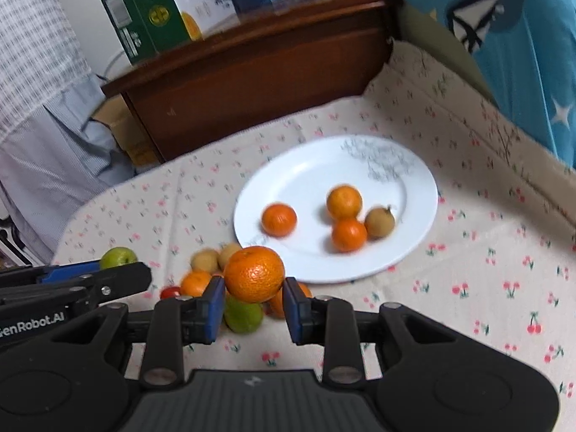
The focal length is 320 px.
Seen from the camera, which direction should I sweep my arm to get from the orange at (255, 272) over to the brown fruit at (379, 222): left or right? right
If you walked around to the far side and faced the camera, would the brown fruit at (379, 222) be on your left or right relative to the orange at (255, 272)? left
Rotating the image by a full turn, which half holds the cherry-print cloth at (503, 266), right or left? right
